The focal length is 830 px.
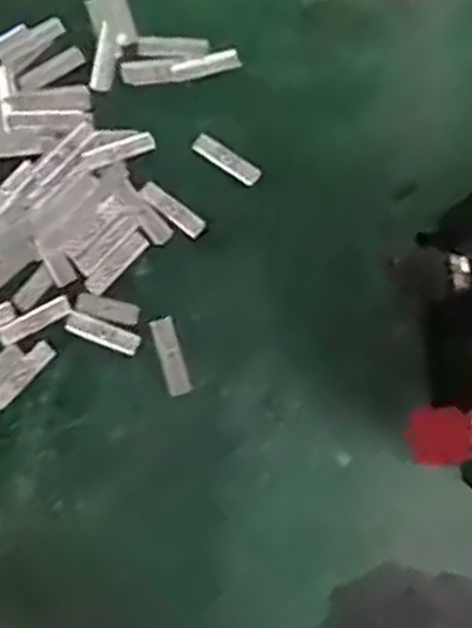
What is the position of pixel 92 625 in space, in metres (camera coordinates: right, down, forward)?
(-0.054, 0.113, 0.336)

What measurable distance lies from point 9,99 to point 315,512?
20.8 cm

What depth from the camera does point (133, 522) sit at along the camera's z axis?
336 mm

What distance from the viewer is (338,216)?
1.106 feet

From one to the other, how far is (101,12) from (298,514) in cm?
22.2

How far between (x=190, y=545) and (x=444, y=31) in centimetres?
23.7

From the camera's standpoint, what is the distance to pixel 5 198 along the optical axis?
13.59 inches

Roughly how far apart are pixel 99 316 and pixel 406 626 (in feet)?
0.53

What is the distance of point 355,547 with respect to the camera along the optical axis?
0.33 metres

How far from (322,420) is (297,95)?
13.4 centimetres

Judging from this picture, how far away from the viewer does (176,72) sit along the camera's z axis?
0.35m

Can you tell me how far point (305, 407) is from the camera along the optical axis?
13.25 inches

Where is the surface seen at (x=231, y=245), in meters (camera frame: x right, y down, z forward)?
(-0.002, -0.029, 0.344)

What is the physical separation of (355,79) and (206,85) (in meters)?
0.06

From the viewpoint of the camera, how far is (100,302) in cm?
34.2

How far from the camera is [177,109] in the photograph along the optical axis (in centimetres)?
34.8

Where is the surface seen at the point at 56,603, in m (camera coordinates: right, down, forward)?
(-0.067, 0.105, 0.336)

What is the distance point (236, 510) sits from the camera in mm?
336
